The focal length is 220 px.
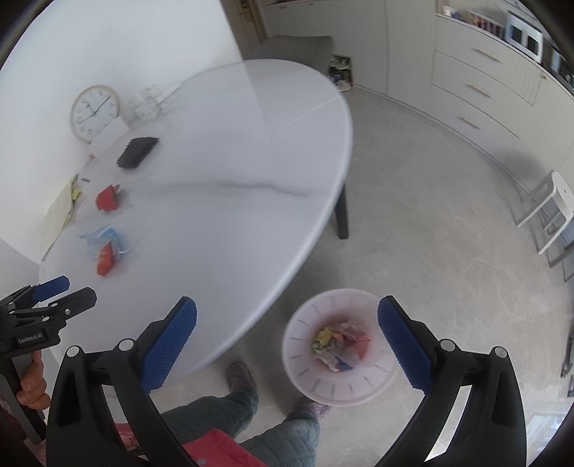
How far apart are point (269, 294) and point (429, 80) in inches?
73.55

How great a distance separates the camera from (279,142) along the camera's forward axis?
370 mm

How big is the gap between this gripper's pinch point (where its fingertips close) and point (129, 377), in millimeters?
98

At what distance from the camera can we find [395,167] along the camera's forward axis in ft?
3.972

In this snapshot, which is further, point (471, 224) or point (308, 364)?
point (471, 224)

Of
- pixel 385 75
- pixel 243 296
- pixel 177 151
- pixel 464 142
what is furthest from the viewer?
pixel 385 75

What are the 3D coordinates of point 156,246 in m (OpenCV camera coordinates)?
(-0.215, 0.016, 0.322)

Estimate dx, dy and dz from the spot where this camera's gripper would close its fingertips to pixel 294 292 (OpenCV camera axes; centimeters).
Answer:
(3.8, 22.0, 87.0)

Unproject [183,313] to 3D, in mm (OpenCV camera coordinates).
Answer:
(-50, 37, 94)

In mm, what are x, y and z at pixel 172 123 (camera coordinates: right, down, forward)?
(-342, -342, 541)

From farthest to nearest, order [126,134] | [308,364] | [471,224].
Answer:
[471,224] > [126,134] > [308,364]

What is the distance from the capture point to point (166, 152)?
0.459m

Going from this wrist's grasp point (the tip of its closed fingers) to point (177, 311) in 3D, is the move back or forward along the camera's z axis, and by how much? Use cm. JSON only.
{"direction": "back", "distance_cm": 3.8}

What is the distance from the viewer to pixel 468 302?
30.32 inches

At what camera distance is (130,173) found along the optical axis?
18.50 inches

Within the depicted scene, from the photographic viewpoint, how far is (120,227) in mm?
374

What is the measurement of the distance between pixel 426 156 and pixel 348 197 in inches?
27.11

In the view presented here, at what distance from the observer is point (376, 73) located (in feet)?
4.703

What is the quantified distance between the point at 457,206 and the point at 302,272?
0.997 m

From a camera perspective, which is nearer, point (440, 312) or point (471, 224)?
point (440, 312)

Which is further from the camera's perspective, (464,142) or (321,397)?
(464,142)

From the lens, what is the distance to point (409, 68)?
3.741 feet

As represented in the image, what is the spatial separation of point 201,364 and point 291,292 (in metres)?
0.798

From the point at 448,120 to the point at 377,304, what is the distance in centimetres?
171.9

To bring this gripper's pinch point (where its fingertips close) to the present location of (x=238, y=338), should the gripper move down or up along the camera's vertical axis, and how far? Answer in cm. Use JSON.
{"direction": "down", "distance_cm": 8.4}

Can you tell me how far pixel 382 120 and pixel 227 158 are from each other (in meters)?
1.564

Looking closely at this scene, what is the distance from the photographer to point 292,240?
275 mm
